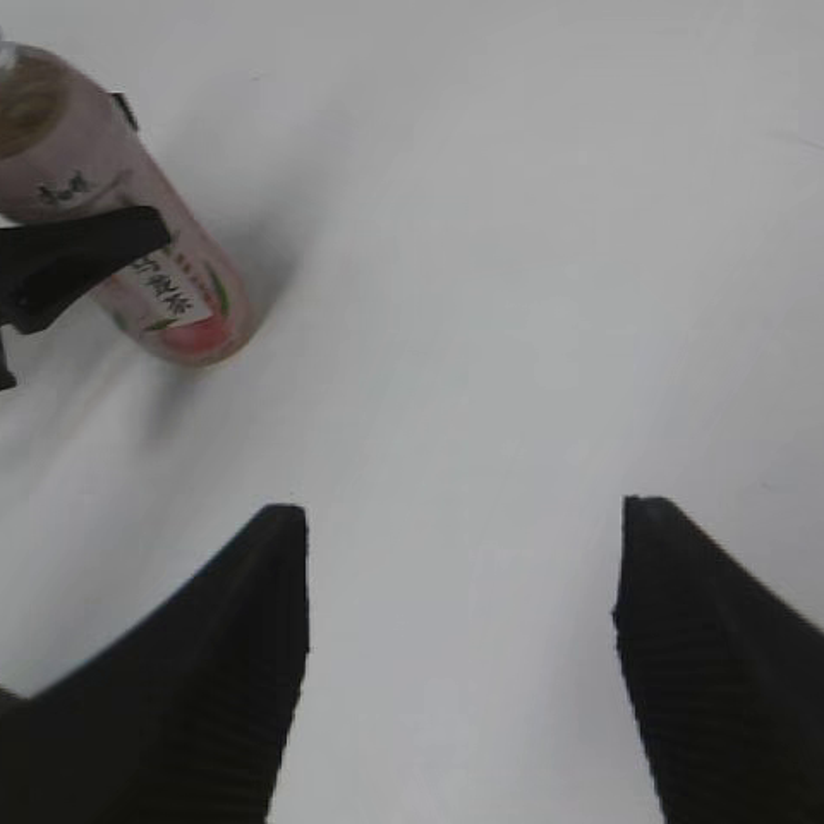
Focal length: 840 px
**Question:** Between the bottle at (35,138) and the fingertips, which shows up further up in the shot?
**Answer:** the bottle at (35,138)

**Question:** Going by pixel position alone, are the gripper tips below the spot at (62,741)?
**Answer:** no

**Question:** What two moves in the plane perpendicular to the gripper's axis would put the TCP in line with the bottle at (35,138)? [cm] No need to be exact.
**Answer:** left: 14, then up: 3

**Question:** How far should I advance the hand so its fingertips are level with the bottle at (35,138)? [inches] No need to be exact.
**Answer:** 8

